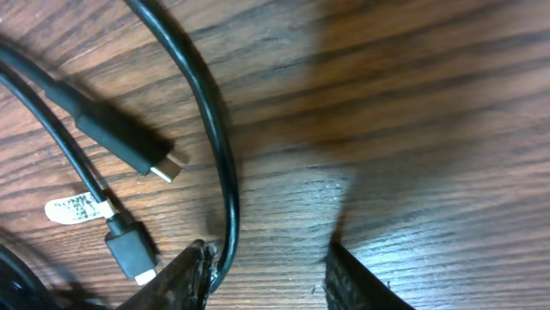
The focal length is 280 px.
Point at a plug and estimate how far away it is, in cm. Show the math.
Position in the image: (129, 245)
Endpoints: (115, 258), (146, 238)
Apparent size = √((146 - 115)² + (258 - 238)²) = 37 px
Actual size ≈ 1.4 cm
Distance from the camera = focal length · actual size / apparent size = 280 · 1.4 / 37 = 10.6 cm
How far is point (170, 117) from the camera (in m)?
0.081
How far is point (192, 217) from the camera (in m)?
0.100
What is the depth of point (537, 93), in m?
0.059
